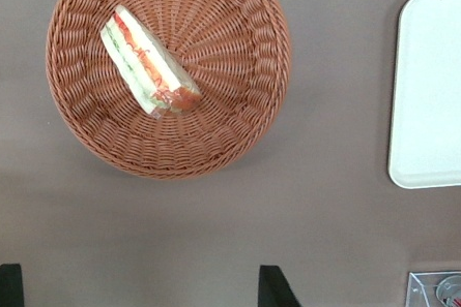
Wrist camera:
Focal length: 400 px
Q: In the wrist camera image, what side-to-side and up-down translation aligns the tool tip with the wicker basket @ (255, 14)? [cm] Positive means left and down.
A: (-11.2, -15.1)
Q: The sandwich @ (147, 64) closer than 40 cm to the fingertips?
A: Yep.
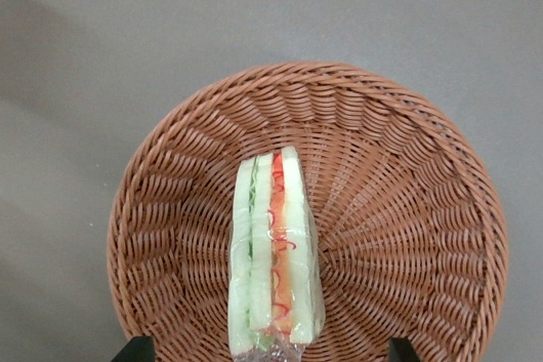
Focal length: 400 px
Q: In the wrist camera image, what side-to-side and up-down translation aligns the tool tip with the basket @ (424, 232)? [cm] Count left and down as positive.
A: (-11.0, -1.3)
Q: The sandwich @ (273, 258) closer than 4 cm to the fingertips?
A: Nope.
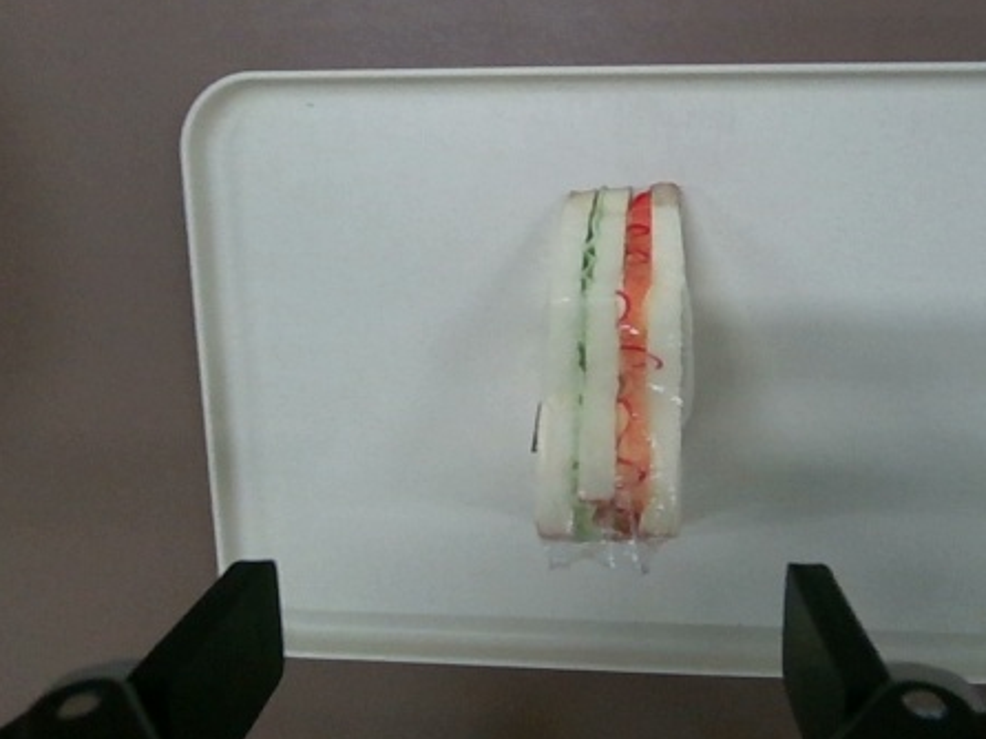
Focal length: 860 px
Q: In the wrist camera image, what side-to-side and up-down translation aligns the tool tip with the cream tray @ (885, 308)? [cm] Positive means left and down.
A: (-13.2, -1.5)
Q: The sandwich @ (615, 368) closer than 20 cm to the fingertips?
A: Yep.
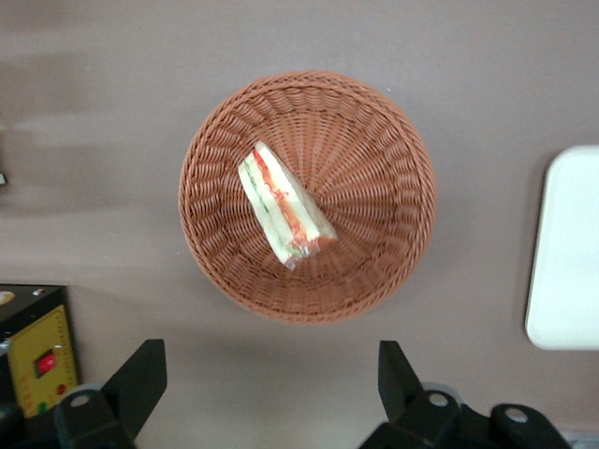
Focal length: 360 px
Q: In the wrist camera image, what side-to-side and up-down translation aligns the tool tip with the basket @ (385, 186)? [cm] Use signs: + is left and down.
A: (-11.5, -5.7)
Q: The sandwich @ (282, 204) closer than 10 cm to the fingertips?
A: Nope.
